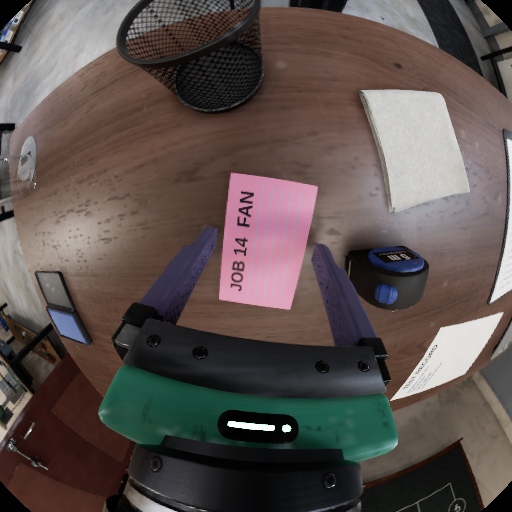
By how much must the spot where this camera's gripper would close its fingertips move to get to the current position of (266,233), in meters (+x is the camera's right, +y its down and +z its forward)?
(0.002, -0.011, 0.016)

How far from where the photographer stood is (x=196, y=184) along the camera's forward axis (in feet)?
0.566

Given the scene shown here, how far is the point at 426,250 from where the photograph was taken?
0.592ft

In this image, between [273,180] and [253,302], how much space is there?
12.2cm

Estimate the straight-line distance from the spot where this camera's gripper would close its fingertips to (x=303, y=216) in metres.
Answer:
0.043

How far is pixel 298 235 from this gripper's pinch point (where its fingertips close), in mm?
35

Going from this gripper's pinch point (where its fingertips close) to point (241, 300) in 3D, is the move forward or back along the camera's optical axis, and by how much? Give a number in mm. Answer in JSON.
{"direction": "forward", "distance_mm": 42}

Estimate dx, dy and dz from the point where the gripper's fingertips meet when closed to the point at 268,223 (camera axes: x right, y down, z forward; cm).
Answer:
(0.3, -1.9, 1.2)

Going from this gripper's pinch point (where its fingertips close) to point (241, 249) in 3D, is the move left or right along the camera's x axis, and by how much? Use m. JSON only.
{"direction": "left", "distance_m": 0.021}

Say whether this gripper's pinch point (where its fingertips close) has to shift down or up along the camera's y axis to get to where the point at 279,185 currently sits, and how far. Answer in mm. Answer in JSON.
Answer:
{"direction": "up", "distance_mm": 50}

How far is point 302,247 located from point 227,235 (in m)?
0.070

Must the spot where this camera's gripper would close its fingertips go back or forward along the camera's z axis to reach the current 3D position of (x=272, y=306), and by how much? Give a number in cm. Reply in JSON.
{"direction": "forward", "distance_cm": 4.3}

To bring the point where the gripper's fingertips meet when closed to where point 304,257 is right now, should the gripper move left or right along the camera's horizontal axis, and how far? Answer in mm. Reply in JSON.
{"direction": "right", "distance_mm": 38}

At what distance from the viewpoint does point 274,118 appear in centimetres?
14.8

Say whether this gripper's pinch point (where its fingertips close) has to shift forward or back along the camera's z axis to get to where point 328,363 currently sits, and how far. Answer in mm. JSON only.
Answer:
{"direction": "back", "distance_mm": 113}

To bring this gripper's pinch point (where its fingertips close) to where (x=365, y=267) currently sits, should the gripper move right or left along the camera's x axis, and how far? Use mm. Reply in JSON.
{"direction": "right", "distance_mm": 81}

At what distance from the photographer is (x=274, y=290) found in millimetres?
204

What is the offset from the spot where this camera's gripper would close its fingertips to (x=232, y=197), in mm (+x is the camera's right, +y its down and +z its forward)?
(-28, -41, 5)

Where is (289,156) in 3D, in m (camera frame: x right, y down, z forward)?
(0.029, -0.085, 0.160)

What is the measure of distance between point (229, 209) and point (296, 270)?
3.35 inches
